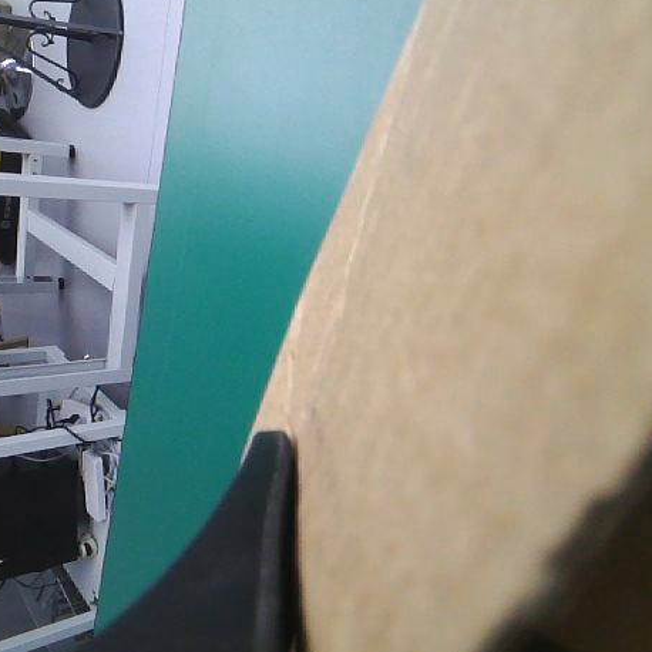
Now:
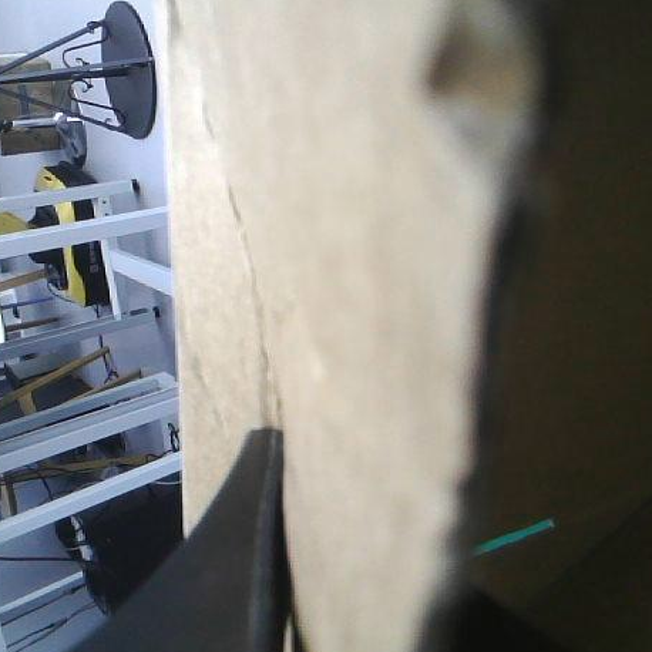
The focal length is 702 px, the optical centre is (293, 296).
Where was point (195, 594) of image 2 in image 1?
on the gripper
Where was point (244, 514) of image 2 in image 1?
on the gripper
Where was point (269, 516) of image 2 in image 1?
on the gripper
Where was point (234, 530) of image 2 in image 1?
on the gripper
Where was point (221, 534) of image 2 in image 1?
on the gripper
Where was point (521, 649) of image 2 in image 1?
on the gripper
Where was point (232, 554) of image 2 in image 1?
on the gripper
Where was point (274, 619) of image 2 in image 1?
on the gripper
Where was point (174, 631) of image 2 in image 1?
on the gripper
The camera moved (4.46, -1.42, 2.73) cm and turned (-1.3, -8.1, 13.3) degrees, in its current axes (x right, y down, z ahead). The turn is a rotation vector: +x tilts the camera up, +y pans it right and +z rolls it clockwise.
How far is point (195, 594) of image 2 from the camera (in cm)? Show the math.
Match in image 1: it moves with the camera, so can't triangulate
Estimated depth ≈ 7.1 cm
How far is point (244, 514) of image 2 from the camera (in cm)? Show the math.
Match in image 1: it moves with the camera, so can't triangulate
Estimated depth ≈ 8.8 cm
